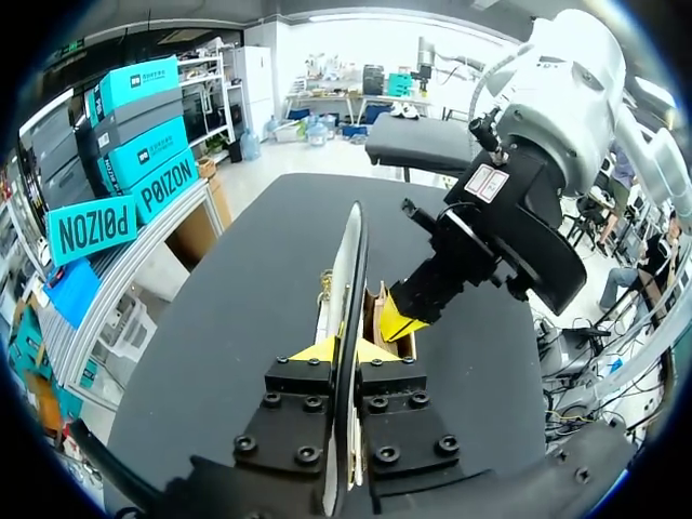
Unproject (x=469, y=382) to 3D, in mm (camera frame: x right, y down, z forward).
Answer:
(179, 180, 258)

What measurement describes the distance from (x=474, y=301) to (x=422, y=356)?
0.496ft

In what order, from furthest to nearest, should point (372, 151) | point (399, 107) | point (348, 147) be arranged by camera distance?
point (348, 147), point (399, 107), point (372, 151)

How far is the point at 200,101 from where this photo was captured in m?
2.538

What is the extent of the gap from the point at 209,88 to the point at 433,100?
4.273 meters

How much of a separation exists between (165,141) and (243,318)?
2.605ft

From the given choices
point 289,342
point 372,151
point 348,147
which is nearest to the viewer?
point 289,342

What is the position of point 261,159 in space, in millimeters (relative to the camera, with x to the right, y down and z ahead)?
(-1374, -1595, 3314)

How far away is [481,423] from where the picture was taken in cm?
21.0

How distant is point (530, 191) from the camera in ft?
0.306

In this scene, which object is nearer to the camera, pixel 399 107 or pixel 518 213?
pixel 518 213

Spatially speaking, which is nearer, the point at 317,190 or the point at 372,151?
the point at 317,190

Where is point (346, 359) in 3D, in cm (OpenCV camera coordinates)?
(0.0, 4.5, 9.4)

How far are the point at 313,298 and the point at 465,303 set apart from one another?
0.266 m

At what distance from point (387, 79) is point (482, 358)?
512.7cm

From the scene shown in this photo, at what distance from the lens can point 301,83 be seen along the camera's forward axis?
4149mm

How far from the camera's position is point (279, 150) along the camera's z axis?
357.1cm

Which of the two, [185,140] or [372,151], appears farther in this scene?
[372,151]

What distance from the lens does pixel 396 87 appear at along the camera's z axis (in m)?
3.639

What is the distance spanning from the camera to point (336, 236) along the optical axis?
1.601 feet

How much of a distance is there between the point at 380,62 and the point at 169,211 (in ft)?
16.674

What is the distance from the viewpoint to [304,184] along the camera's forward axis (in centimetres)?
67.5

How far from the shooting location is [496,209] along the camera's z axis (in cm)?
11.0
